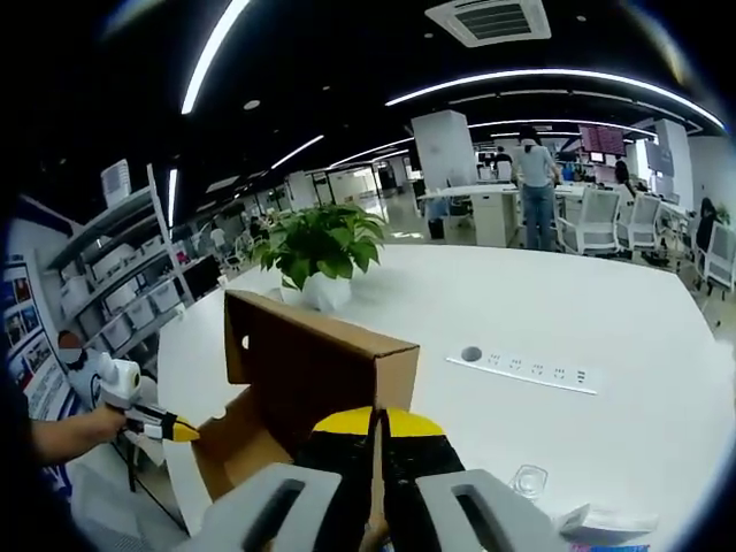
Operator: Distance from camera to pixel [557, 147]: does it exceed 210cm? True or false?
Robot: True.
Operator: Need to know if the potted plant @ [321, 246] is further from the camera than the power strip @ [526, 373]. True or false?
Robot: True.
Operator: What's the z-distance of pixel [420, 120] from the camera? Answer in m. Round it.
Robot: Around 4.37m.
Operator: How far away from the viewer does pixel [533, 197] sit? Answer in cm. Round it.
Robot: Around 205cm.
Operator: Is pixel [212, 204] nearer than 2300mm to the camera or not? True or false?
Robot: False.
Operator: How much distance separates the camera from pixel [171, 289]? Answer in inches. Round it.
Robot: Around 63in.
